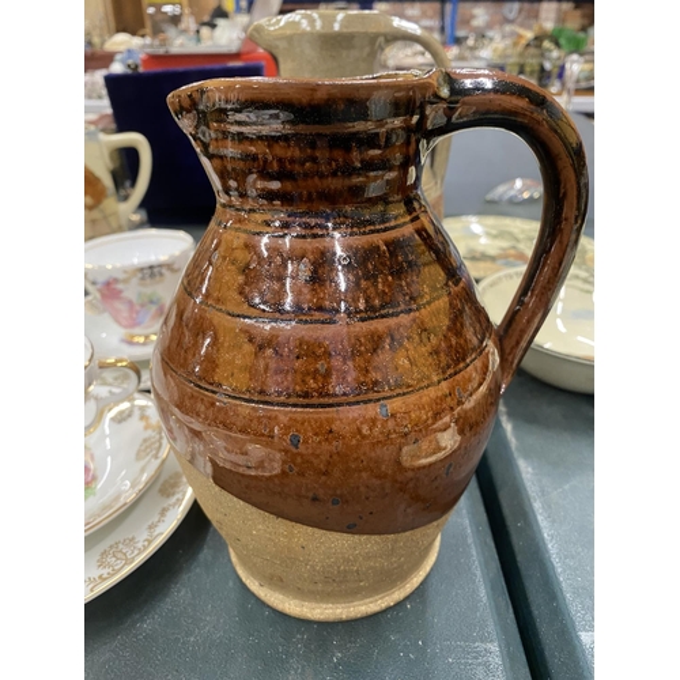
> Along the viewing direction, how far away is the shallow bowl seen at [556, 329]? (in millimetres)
That's 504 mm.
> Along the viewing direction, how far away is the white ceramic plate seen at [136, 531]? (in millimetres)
That's 375 mm.
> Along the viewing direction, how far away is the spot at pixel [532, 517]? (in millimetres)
That's 395 mm.
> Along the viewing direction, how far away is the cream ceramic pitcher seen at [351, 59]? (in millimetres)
That's 436 mm.
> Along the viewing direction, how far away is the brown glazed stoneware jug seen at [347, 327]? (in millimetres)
That's 291 mm.
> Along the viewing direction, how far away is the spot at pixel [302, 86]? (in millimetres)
That's 275 mm.
